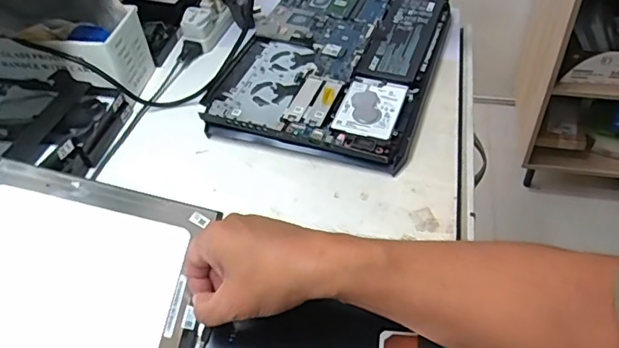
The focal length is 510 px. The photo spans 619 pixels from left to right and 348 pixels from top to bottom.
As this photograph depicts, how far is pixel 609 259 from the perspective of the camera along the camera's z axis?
359 mm

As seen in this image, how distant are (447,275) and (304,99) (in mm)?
317

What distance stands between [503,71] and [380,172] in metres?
1.231

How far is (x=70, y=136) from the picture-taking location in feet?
1.933

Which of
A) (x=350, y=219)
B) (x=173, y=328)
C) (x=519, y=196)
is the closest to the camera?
(x=173, y=328)

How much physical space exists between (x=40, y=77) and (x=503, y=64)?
134.9 cm

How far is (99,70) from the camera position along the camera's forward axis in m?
0.648

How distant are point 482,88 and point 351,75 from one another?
1.187 metres

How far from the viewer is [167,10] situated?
784 mm

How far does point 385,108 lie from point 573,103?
0.931 meters

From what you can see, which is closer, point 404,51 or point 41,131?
point 41,131

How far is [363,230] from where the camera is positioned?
20.95 inches

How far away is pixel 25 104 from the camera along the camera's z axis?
0.678 meters

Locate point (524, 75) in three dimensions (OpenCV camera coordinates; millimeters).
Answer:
(699, -319, 1613)

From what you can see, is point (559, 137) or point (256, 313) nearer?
point (256, 313)

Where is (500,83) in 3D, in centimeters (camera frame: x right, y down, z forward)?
(63.8, -30.2, 166.4)

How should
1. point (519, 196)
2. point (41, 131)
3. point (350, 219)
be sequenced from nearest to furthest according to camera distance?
point (350, 219)
point (41, 131)
point (519, 196)

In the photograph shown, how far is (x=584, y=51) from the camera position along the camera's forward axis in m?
1.143

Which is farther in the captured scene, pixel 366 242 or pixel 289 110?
pixel 289 110

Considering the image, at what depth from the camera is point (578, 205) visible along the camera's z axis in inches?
56.41

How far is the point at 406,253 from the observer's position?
0.388 meters

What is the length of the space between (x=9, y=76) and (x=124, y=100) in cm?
15.0

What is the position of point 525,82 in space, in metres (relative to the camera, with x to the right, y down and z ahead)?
(0.709, -0.302, 1.632)
